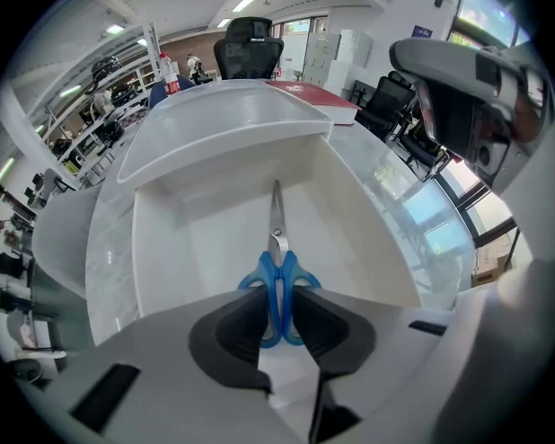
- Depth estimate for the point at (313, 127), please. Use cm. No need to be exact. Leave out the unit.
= 10
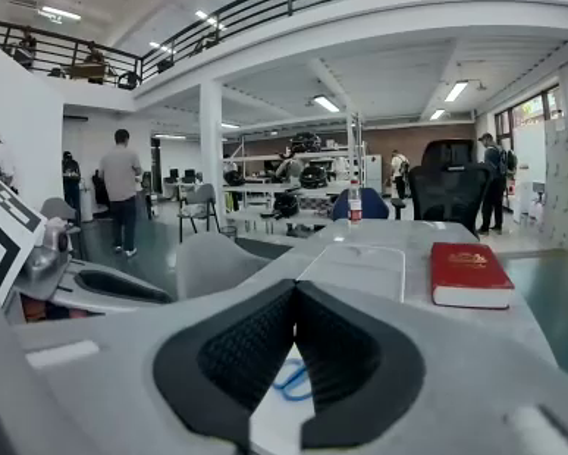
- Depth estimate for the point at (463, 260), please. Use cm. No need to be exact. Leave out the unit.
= 49
